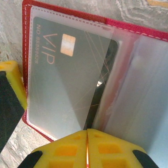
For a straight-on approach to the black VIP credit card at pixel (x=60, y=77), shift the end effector 1.8 centimeters to the left and 3.5 centimeters up.
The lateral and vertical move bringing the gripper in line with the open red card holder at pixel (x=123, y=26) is 1.8 centimeters to the right and 6.9 centimeters up.
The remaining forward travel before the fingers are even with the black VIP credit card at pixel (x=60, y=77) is 2.0 centimeters.
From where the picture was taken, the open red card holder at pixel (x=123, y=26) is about 6.7 centimeters away.
